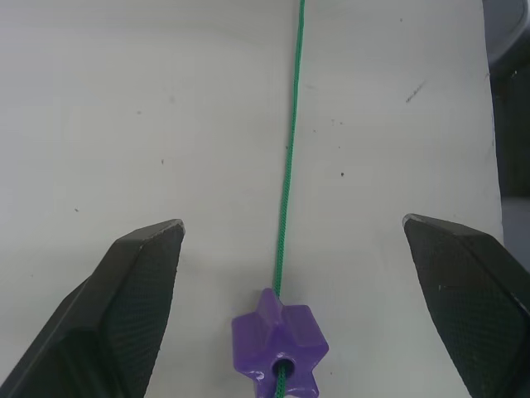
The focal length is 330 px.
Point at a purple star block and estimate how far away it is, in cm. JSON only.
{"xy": [277, 333], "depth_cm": 11.3}
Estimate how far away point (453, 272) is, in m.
0.08
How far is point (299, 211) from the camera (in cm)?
15.2
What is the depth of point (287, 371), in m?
0.11
